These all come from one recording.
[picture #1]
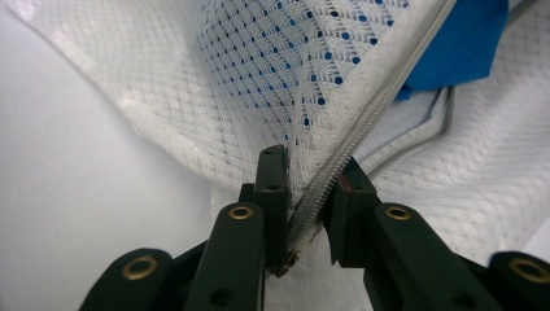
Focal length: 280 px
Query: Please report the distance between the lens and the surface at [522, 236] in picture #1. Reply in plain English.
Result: The surface at [522, 236] in picture #1 is at a depth of 13.3 centimeters.
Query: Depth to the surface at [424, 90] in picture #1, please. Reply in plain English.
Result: The surface at [424, 90] in picture #1 appears at a camera distance of 16.5 centimeters.
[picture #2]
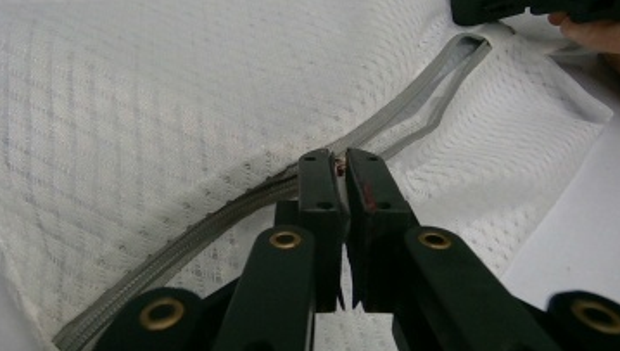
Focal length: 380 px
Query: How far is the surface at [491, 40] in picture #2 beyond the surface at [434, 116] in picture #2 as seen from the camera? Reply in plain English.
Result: Relative to the surface at [434, 116] in picture #2, the surface at [491, 40] in picture #2 is further back by 3.7 centimeters.
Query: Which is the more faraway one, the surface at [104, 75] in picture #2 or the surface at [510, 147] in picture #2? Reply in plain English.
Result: Comparing how far the surface at [104, 75] in picture #2 and the surface at [510, 147] in picture #2 are from the camera, the farther is the surface at [510, 147] in picture #2.
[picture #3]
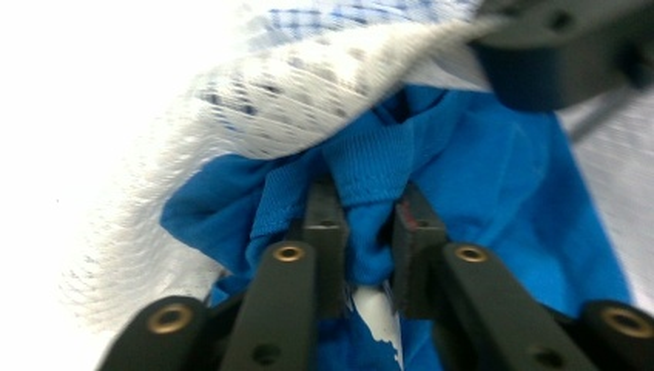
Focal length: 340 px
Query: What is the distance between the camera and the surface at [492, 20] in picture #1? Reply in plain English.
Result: The camera's distance to the surface at [492, 20] in picture #1 comes out to 14.3 centimeters.
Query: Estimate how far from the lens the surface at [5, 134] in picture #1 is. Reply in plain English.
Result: The estimated depth of the surface at [5, 134] in picture #1 from the camera is 17.1 centimeters.
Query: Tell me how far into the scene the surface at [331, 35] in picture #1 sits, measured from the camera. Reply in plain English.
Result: Judging by eye, the surface at [331, 35] in picture #1 is 8.1 centimeters from the camera.
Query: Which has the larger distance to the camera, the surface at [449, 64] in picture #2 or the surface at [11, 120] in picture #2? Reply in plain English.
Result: Of the surface at [449, 64] in picture #2 and the surface at [11, 120] in picture #2, the one with the larger depth is the surface at [449, 64] in picture #2.
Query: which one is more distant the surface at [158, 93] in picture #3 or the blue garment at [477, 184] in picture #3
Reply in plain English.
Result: From the camera's viewpoint, the farther of the surface at [158, 93] in picture #3 and the blue garment at [477, 184] in picture #3 is the surface at [158, 93] in picture #3.
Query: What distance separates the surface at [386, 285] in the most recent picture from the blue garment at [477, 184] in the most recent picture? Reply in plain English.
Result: From the surface at [386, 285] in the most recent picture to the blue garment at [477, 184] in the most recent picture it is 4.6 centimeters.
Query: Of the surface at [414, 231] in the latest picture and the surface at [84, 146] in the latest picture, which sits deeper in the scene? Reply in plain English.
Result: Depth comparison of the surface at [414, 231] in the latest picture and the surface at [84, 146] in the latest picture: the farther is the surface at [84, 146] in the latest picture.
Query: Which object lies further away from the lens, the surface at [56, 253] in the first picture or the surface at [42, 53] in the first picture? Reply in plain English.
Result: Measured from the camera, the farther of the surface at [56, 253] in the first picture and the surface at [42, 53] in the first picture is the surface at [42, 53] in the first picture.
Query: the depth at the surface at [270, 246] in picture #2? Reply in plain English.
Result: The surface at [270, 246] in picture #2 has a depth from the camera of 7.0 centimeters.
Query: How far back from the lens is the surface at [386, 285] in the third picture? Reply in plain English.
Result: Measured from the camera, the surface at [386, 285] in the third picture is 7.8 centimeters away.
